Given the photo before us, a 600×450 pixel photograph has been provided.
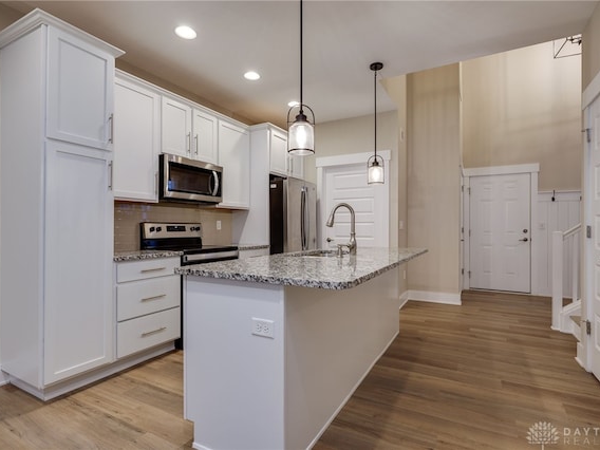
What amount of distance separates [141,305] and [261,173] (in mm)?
2126

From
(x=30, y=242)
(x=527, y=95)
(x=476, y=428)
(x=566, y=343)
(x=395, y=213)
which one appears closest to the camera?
(x=476, y=428)

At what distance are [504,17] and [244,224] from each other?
3.29 m

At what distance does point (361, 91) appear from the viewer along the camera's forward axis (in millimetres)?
3821

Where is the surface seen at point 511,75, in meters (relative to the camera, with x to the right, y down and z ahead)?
(3.59, -2.53, 5.56)

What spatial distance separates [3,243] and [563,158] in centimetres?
694

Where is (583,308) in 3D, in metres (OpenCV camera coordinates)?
(2.19, 0.65, 2.53)

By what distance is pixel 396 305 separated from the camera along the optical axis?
341 centimetres

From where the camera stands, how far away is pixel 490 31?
104 inches

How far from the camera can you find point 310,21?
2.53 m

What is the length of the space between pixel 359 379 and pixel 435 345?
1.14m

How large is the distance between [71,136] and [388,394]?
269cm

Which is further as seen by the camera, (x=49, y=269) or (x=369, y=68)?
(x=369, y=68)

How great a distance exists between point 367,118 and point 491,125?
257 cm

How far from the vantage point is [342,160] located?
4.76 m

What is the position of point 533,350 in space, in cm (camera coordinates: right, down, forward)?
(213, 114, 298)

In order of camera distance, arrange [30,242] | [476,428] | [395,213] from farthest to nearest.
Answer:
[395,213]
[30,242]
[476,428]

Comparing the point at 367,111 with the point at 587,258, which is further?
the point at 367,111

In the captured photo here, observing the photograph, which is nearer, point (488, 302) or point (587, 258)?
point (587, 258)

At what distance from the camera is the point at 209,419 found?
5.36ft

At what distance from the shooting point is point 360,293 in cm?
240

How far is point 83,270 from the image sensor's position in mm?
2281

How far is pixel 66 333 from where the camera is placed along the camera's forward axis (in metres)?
2.19
